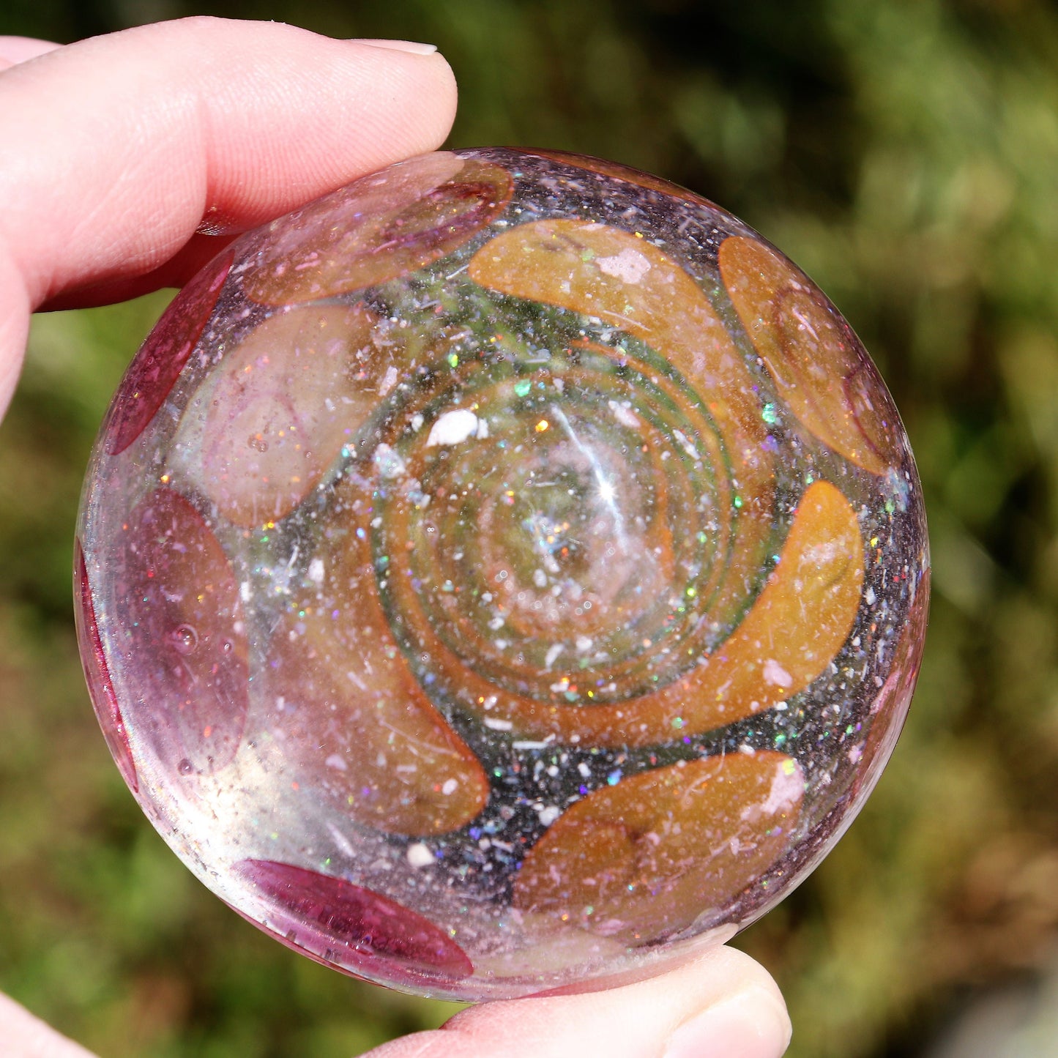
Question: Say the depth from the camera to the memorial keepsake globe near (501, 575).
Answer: 13.3 centimeters

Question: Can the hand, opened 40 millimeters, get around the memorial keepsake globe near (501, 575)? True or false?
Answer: False

